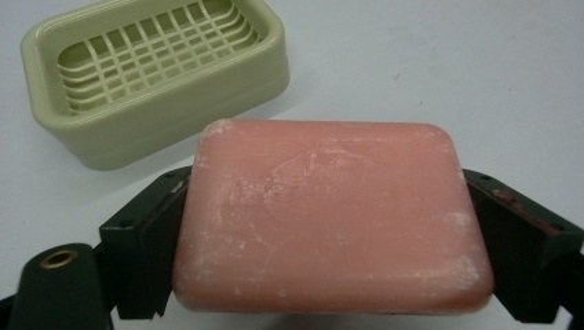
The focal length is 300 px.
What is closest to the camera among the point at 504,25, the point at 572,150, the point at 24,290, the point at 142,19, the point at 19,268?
the point at 24,290

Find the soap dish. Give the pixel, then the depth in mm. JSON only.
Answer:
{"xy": [148, 68], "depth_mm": 162}

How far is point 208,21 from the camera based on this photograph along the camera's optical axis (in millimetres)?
179

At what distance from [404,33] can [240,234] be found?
18.6cm

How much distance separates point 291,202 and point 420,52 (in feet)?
0.540

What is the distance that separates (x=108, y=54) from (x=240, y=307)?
17.4 cm

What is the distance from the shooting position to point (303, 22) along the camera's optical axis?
20.3cm

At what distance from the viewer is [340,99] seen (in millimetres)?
169

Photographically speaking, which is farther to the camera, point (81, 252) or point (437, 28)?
point (437, 28)

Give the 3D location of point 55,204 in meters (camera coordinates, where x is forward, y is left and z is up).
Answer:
(0.142, 0.113, -0.019)

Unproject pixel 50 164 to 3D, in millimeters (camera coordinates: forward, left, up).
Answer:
(153, 125, 1)

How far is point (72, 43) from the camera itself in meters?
0.163

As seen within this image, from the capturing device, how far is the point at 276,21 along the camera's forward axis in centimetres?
15.2

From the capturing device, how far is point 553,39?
18.9cm

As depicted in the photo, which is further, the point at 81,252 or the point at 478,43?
the point at 478,43

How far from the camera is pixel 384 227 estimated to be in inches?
2.52

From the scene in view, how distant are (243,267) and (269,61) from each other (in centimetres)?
11.5

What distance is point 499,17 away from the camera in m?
0.201
